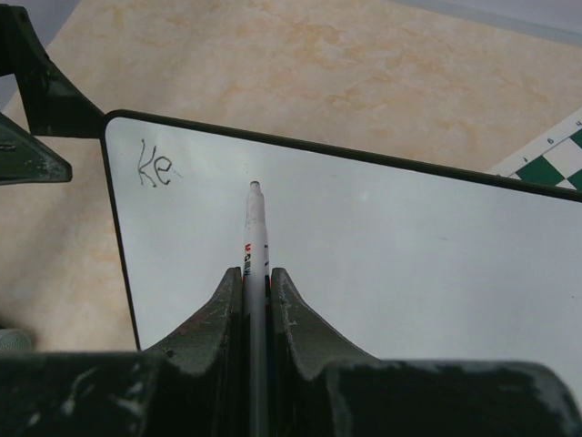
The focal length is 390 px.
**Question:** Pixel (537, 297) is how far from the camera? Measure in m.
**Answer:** 0.253 metres

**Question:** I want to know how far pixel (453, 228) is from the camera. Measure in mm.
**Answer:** 248 millimetres

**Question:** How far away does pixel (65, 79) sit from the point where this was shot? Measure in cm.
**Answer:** 31.4 centimetres

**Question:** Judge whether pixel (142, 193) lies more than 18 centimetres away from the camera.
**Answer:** yes

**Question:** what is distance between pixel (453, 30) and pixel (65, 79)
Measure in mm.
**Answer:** 483 millimetres

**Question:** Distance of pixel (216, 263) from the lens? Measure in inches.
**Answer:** 13.0 inches

